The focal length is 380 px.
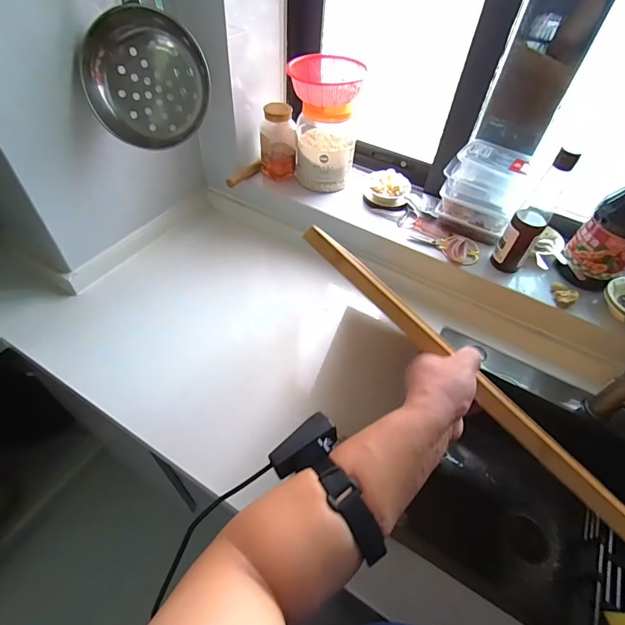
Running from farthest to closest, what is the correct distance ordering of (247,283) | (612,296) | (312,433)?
1. (247,283)
2. (612,296)
3. (312,433)

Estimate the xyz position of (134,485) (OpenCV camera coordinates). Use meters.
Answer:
(-0.647, 0.630, 1.367)

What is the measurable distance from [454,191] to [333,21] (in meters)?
0.491

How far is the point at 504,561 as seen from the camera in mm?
695

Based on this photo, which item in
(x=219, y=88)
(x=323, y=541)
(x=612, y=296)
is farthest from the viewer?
(x=219, y=88)

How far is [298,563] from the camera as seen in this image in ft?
0.905

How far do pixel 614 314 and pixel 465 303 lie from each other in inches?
10.69

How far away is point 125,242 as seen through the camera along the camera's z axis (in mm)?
897

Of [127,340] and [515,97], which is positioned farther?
[127,340]

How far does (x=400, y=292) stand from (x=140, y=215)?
2.167 ft

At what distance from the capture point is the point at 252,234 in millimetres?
1092

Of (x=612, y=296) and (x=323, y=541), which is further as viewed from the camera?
(x=612, y=296)

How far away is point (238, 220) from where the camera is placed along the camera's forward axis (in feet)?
3.492

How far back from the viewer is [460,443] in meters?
0.907

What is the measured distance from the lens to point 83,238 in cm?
80.9

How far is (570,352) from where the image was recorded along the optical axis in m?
0.813

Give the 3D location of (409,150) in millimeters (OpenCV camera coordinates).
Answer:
(249, -418, 969)

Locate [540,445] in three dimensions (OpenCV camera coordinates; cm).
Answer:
(23.9, 14.0, 39.5)

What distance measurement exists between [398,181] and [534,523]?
817mm

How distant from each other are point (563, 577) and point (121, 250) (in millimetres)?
1166

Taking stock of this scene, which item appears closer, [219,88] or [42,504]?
[219,88]

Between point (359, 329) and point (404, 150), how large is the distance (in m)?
0.498

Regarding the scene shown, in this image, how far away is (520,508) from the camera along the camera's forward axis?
0.817 metres
